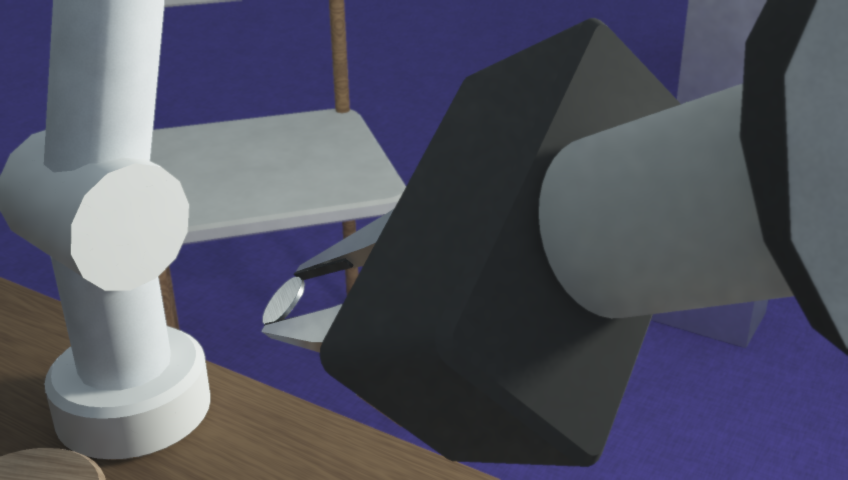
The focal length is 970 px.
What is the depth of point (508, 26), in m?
3.918
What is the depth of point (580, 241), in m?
0.229
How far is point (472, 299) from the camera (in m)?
0.228
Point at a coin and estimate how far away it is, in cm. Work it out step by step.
Pixel: (284, 300)
Edge pixels: (268, 321), (301, 278)
Span in the image = sqrt((301 - 268)**2 + (321 - 278)**2) = 54 px
Physical span ~ 2.2 cm
Distance = focal length * physical span / span in the image = 970 * 2.2 / 54 = 39.5 cm
